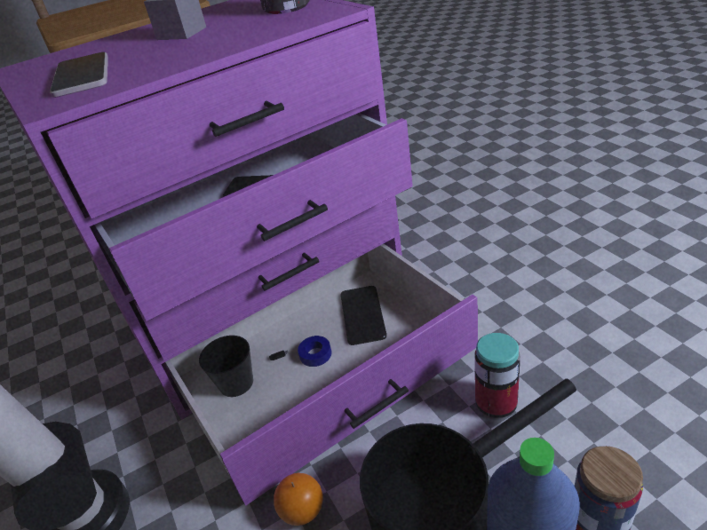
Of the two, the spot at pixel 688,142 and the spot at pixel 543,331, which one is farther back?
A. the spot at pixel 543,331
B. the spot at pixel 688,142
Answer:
B. the spot at pixel 688,142
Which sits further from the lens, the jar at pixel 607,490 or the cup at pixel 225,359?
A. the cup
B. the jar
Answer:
A. the cup
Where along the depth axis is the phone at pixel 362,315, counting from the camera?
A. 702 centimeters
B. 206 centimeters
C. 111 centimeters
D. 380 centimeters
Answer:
C. 111 centimeters
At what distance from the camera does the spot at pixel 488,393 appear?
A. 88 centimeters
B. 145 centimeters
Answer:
A. 88 centimeters
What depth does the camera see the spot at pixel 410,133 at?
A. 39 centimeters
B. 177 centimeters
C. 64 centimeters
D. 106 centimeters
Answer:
B. 177 centimeters
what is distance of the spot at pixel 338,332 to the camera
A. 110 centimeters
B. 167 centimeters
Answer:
A. 110 centimeters
